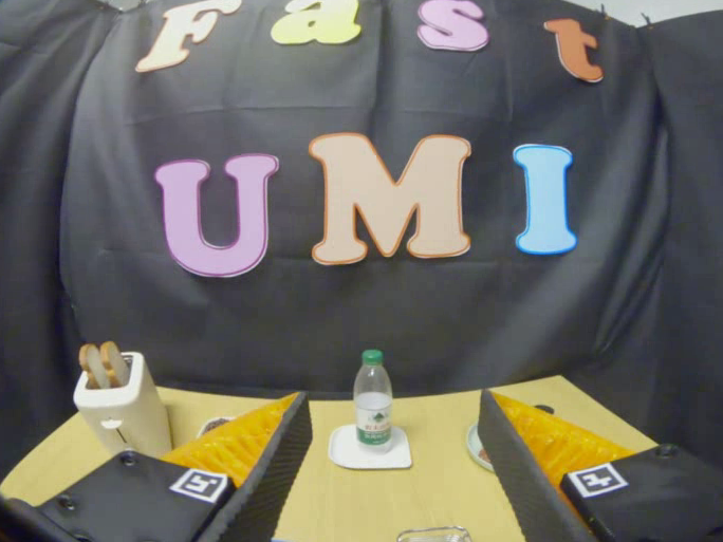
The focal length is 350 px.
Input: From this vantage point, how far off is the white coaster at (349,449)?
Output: 0.528 m
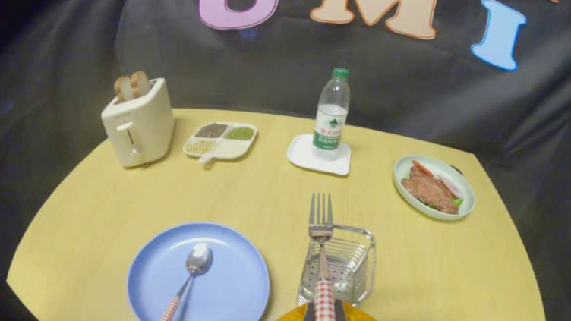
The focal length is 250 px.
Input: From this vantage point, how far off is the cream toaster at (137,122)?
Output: 0.449 m
